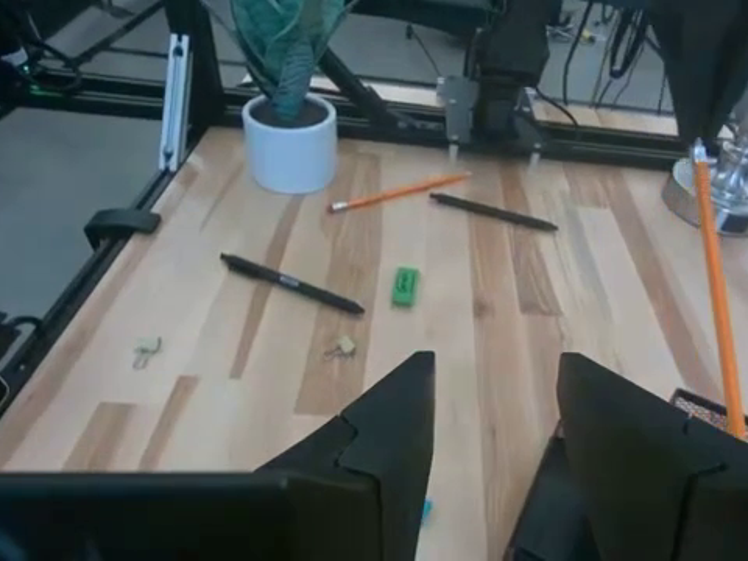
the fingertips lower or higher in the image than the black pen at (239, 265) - Lower.
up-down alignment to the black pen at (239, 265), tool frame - 0.088 m down.
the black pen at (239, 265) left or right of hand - Left.
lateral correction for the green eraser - Left.
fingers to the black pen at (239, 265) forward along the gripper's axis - 0.331 m.
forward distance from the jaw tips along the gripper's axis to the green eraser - 0.340 m.
